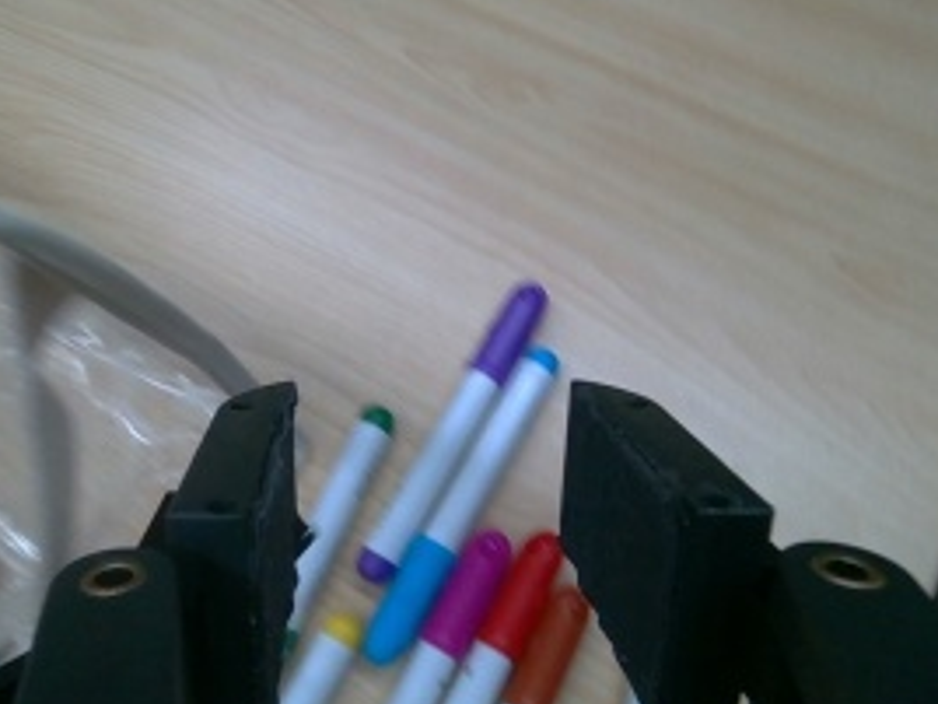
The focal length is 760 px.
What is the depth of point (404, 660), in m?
0.28
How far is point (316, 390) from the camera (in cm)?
31.6
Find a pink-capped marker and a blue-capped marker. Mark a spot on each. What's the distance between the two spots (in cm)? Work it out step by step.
Pink-capped marker: at (463, 607), depth ≈ 26.7 cm
Blue-capped marker: at (411, 597), depth ≈ 27.0 cm
Offset across the image ≈ 1.9 cm
Depth offset = 27.0 - 26.7 = 0.3 cm
Straight-line distance = sqrt(offset across the image^2 + depth offset^2) = sqrt(1.9^2 + 0.3^2) = 1.9 cm
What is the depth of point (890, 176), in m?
0.33
